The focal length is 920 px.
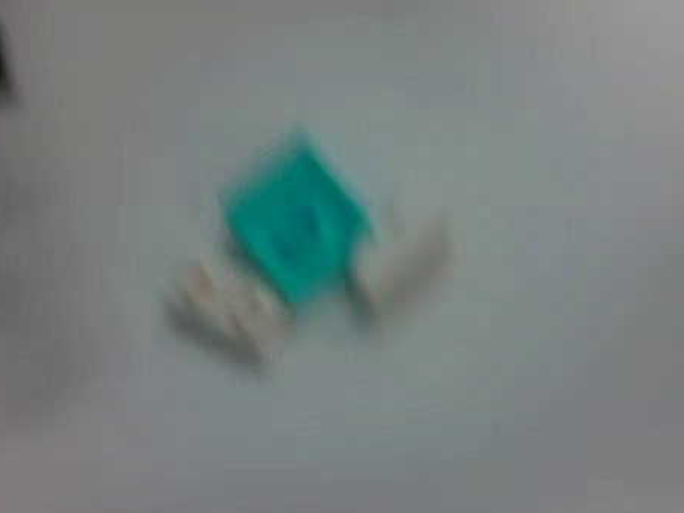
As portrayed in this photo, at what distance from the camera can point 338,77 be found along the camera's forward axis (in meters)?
0.270

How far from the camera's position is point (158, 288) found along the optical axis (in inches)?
10.04

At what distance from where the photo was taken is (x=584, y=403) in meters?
0.250

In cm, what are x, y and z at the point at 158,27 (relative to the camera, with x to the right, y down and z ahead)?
(-5.4, -6.7, 27.2)

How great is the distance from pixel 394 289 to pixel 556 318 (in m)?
0.044

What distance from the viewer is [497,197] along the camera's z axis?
263 mm

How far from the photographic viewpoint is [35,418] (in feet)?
0.807

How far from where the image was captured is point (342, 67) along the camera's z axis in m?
0.270

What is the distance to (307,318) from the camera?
0.254 m

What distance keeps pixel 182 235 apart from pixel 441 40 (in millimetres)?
94

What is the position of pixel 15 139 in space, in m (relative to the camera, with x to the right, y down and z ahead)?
(-0.094, -0.034, 0.264)

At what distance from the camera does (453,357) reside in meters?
0.252

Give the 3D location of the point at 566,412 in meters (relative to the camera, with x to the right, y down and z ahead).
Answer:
(0.059, 0.042, 0.249)

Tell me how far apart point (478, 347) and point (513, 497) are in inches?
1.58

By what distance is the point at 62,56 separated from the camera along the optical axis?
10.63 inches

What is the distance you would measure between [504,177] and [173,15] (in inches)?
4.24

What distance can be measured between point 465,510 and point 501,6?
0.470 ft

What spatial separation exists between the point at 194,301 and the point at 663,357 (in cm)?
12.7
